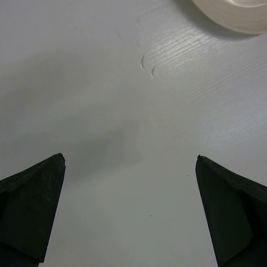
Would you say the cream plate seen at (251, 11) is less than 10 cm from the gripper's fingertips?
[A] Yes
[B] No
[B]
